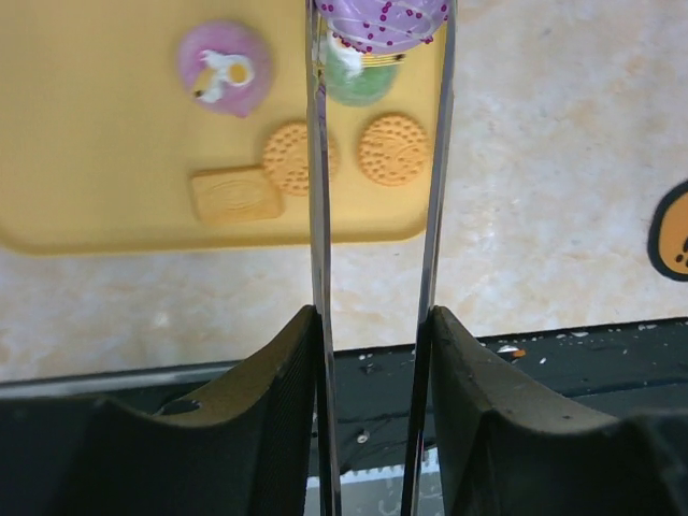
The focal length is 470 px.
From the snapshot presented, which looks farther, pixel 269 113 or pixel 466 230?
pixel 466 230

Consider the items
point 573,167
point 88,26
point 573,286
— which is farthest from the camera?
point 573,286

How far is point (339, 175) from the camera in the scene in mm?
325

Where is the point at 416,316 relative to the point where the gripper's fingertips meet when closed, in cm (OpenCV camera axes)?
(4.8, 2.8, 22.1)

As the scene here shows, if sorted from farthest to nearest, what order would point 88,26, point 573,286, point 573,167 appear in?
point 573,286 → point 573,167 → point 88,26

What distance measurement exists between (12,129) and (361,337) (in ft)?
0.895

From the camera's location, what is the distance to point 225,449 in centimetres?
5.1

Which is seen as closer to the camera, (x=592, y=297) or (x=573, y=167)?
(x=573, y=167)

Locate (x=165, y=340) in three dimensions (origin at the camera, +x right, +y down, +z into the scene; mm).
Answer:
(-135, 62, 360)

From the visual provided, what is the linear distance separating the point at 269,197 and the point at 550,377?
0.942 ft

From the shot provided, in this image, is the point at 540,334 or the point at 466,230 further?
the point at 540,334

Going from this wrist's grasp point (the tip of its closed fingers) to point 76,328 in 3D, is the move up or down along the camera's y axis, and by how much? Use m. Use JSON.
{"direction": "down", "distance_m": 0.032}

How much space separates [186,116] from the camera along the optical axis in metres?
0.306

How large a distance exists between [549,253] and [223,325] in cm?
26.2

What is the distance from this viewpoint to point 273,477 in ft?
0.238

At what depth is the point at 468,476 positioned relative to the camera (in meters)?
0.083

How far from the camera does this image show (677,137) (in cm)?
33.6

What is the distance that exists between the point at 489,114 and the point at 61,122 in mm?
281

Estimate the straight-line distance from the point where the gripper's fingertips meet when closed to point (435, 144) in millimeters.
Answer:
200

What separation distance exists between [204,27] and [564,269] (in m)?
0.310

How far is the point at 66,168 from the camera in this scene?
31.1 centimetres

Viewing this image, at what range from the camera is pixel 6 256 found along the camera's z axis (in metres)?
0.330

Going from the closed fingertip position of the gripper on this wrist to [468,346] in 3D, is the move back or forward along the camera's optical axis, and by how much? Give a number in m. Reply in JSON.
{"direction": "back", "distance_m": 0.043}

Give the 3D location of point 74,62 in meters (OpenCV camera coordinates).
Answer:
(-0.163, -0.118, 0.291)

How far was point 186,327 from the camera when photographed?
1.174 feet

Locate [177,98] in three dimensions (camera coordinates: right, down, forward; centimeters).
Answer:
(-10.5, -10.2, 30.2)

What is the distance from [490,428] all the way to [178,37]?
0.989 ft
